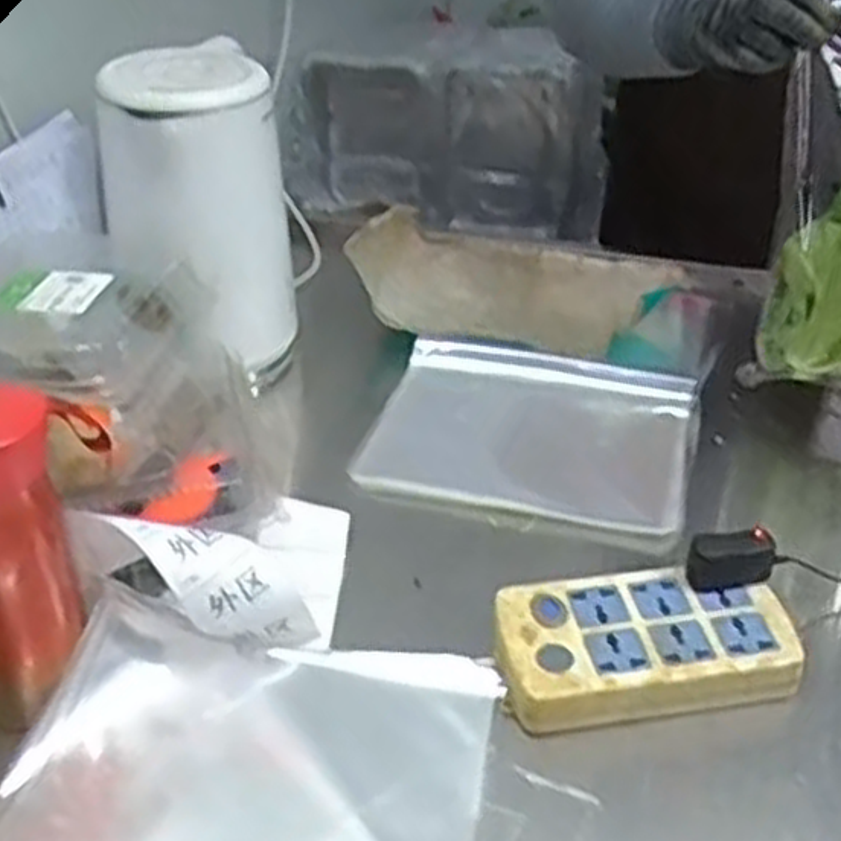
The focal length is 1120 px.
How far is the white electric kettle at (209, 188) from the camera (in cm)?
94.4
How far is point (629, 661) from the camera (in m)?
0.693
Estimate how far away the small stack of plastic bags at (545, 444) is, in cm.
91.6
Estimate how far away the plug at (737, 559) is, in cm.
73.5
